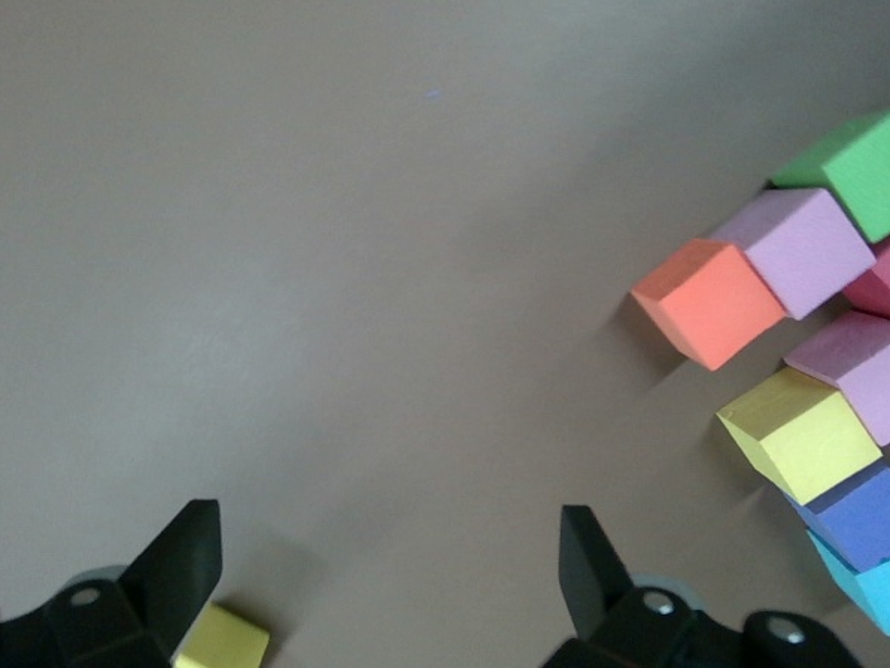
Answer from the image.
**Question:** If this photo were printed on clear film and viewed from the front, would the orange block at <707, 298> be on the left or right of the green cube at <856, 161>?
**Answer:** Left

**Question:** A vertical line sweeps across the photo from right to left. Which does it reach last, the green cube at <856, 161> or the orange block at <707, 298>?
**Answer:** The orange block

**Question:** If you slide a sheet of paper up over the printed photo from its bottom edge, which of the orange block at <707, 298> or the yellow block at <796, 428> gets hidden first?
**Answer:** The yellow block

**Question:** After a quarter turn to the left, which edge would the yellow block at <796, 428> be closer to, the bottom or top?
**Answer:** Top

